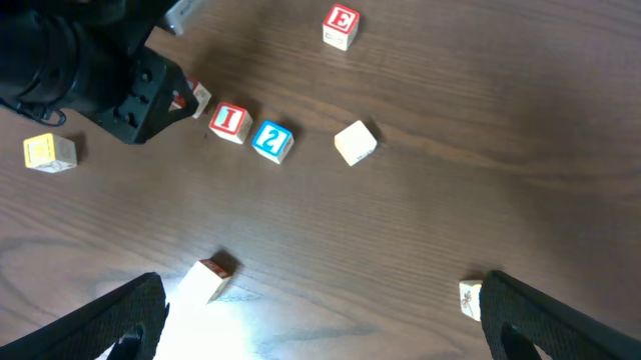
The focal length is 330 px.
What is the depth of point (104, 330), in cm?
7.1
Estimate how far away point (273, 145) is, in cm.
31.7
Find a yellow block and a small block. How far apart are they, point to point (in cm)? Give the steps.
Yellow block: pixel (49, 153), depth: about 32.3 cm
Small block: pixel (470, 299), depth: about 28.9 cm
Difference in the image plane: about 42.7 cm
Depth difference = 32.3 - 28.9 = 3.4 cm
Straight-line distance = sqrt(difference in the image plane^2 + depth difference^2) = sqrt(42.7^2 + 3.4^2) = 42.8 cm
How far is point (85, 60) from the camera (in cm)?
19.8
